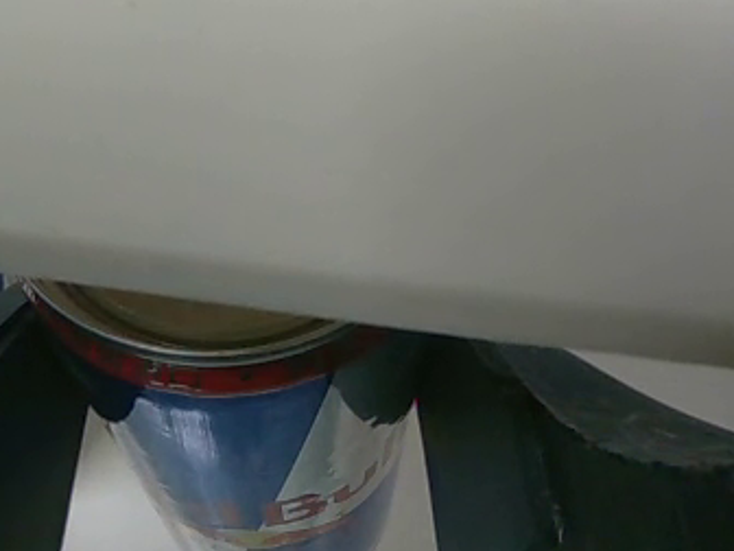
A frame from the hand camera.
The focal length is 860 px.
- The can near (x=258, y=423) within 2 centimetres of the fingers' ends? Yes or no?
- no
